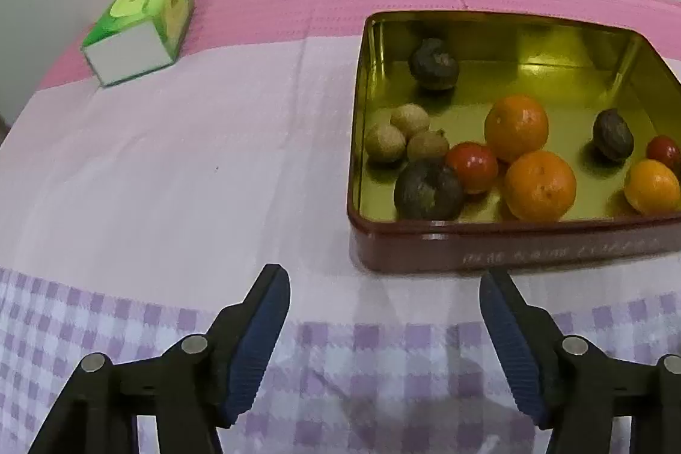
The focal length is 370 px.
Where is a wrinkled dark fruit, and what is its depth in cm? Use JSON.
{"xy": [433, 67], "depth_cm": 25.3}
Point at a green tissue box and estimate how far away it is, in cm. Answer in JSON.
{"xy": [139, 34], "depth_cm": 28.1}
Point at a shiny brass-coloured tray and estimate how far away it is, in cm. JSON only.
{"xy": [583, 70], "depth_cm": 28.4}
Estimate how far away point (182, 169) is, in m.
0.240
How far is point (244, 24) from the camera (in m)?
0.351
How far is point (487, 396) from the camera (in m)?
0.150
